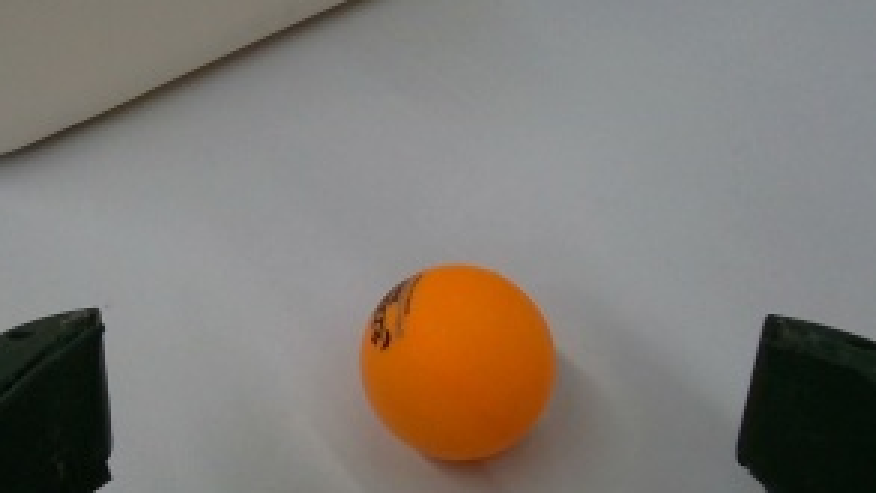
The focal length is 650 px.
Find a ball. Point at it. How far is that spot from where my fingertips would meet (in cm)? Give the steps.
Where the fingertips would meet: at (409, 318), depth ~ 11.2 cm
Ball: at (455, 360), depth ~ 12.0 cm
Ahead = object depth - fingertip depth = 12.0 - 11.2 = 0.8 cm
Right of the fingertips ~ 0.9 cm
Down from the fingertips ~ 0.8 cm
Straight-line distance = sqrt(ahead**2 + right**2 + down**2) = sqrt(0.8**2 + 0.9**2 + 0.8**2) = 1.4 cm
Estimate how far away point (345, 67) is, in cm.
23.5
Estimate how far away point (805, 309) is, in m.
0.161
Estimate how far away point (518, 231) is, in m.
0.183
